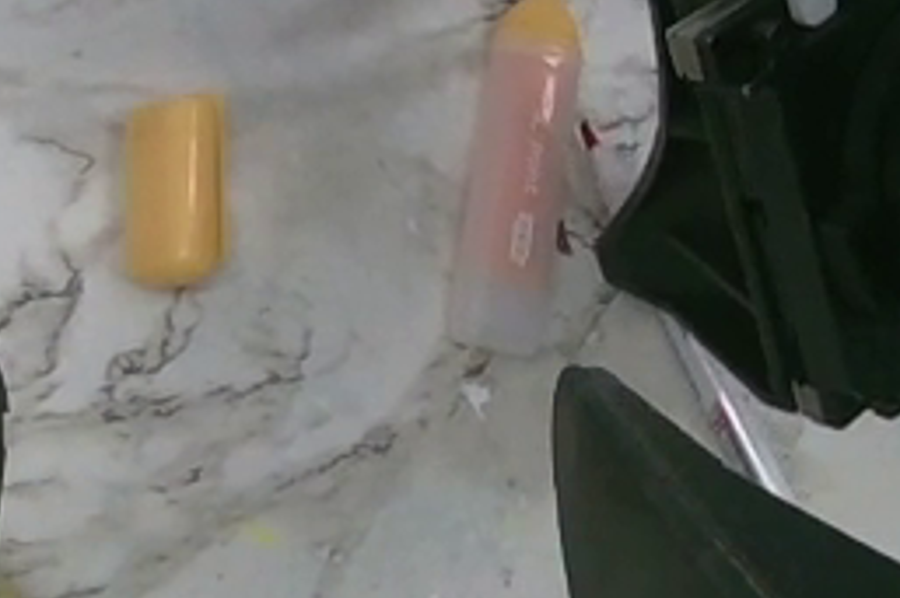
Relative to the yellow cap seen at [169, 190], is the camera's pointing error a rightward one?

Yes

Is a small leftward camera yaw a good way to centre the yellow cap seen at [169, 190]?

Yes

